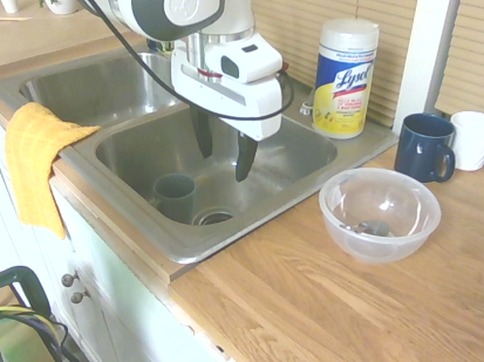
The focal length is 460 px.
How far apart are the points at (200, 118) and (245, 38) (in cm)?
16.4
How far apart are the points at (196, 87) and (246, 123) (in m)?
0.108
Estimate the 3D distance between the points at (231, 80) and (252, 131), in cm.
7.1
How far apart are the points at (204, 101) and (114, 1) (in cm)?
19.7
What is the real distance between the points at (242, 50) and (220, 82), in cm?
6.5
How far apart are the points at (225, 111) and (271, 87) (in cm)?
8.3
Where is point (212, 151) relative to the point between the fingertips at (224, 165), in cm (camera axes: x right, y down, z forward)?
-2.0, -2.4, 2.5
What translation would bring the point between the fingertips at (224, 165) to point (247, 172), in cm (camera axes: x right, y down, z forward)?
3.6, 1.2, -3.4
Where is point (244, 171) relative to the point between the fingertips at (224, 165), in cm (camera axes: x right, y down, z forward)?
3.1, 1.1, -4.2
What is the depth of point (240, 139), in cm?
62.8
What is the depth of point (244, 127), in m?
0.598
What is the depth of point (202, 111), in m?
0.681
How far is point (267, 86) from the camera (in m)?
0.557
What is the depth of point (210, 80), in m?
0.618
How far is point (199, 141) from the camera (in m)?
0.714
